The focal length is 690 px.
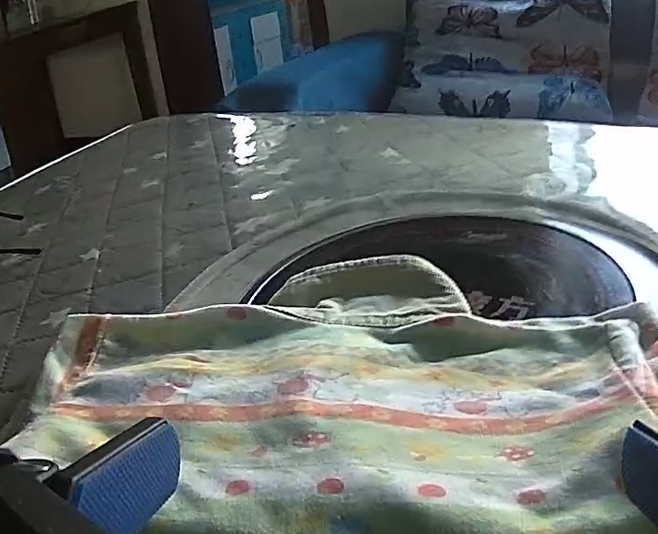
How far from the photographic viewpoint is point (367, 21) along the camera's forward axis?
2.276 metres

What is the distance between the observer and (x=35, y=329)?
1.423 ft

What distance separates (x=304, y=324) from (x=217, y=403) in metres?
0.071

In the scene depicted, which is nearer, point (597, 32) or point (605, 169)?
point (605, 169)

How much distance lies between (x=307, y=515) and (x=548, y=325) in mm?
171

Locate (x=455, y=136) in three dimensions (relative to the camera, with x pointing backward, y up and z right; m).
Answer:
(-0.650, 0.128, 0.122)

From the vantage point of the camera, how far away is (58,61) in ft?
10.077

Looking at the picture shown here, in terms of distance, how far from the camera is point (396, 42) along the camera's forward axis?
2.027m

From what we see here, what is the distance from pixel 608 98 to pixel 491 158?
1.358 meters

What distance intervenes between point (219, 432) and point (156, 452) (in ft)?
0.560

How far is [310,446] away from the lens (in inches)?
10.33

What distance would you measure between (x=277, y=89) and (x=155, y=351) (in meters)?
1.362

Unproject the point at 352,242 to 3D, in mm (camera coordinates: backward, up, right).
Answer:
(-475, 17, 17)

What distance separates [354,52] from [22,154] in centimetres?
218.4

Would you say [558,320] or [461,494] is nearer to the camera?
[461,494]

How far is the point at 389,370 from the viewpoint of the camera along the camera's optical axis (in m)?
0.314

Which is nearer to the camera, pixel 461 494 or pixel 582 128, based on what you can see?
pixel 461 494

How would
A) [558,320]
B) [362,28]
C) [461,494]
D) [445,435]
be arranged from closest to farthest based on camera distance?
[461,494], [445,435], [558,320], [362,28]

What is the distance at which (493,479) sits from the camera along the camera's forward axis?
234 mm

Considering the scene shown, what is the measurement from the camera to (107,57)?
2.955 m

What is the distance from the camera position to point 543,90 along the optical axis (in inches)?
67.22

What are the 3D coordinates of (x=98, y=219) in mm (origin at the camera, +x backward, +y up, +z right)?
(-606, 43, -214)

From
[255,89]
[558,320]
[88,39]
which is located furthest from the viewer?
[88,39]
